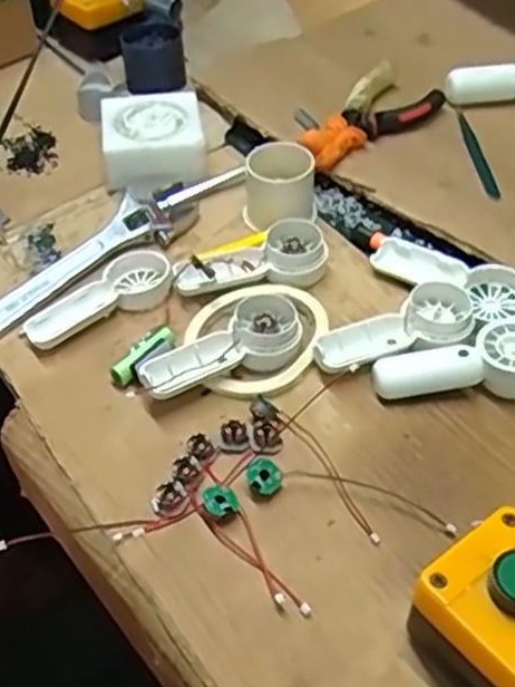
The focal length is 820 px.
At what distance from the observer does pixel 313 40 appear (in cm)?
79.2

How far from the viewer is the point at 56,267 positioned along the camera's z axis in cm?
60.2

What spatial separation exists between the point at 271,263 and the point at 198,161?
13.6 cm

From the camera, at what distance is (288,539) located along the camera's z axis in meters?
0.456

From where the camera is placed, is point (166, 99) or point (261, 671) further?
point (166, 99)

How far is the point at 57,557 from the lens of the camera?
119.1 cm

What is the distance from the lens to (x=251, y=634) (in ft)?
1.371

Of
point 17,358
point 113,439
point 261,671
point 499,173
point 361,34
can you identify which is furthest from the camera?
point 361,34

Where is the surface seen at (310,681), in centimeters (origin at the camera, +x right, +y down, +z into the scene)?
(2.6, 16.8, 40.1)

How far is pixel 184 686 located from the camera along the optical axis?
0.412 m

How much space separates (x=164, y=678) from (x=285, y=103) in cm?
49.9

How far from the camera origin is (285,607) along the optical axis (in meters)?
0.424

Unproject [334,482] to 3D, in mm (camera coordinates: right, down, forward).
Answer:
(45, 81, 474)

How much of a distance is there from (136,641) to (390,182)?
0.409 m

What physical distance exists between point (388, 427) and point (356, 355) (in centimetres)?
5.7

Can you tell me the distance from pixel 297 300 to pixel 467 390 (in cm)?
13.1

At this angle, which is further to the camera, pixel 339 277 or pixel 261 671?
pixel 339 277

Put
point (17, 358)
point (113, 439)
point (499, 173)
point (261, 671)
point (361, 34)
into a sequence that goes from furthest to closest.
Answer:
point (361, 34)
point (499, 173)
point (17, 358)
point (113, 439)
point (261, 671)

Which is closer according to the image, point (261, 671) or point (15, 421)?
point (261, 671)

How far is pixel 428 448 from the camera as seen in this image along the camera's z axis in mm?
493

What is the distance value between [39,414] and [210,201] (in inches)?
9.16

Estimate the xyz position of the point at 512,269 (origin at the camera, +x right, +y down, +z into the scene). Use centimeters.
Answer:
(17.7, -5.1, 57.8)

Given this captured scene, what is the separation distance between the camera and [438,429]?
50.4cm
